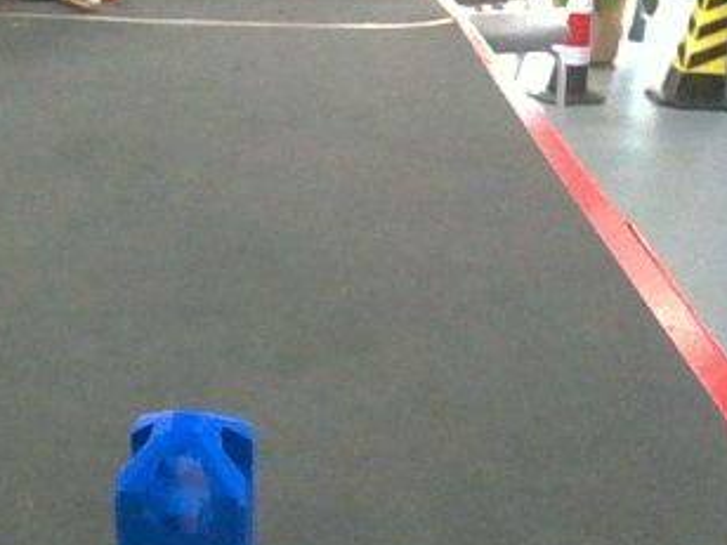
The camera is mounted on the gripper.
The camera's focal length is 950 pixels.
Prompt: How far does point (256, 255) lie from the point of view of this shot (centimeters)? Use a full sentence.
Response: Point (256, 255) sits 69.1 cm from the camera.

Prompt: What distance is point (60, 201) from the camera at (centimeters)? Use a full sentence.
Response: From where the picture was taken, point (60, 201) is about 75.9 cm away.

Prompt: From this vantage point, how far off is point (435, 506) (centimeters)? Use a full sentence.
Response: Relative to the camera, point (435, 506) sits at a depth of 43.7 cm.

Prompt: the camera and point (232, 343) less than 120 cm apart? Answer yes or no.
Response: Yes.

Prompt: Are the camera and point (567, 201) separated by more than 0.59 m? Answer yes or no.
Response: Yes.

